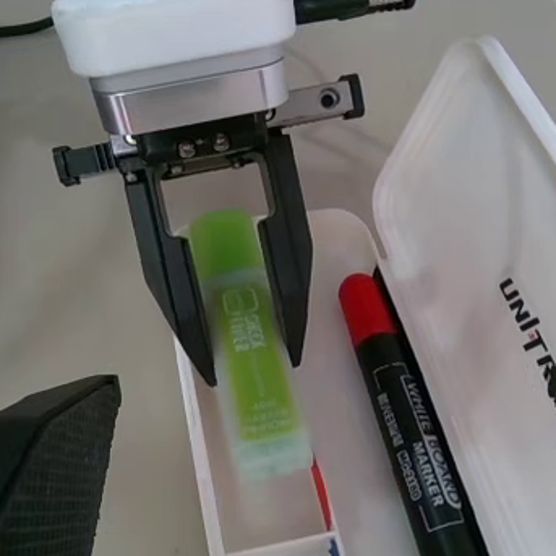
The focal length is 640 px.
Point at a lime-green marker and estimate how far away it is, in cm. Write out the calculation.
Location: (268, 435)
Opposite edges: (214, 352), (280, 335)
Size in the image = sqrt((280 - 214)^2 + (352 - 335)^2) = 68 px
True size: about 2.2 cm
Distance from the camera = focal length * true size / size in the image = 640 * 2.2 / 68 = 20.7 cm
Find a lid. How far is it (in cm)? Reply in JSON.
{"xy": [516, 274], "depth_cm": 19.0}
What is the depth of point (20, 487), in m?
0.065
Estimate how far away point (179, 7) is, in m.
0.119
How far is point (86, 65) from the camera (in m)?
0.124
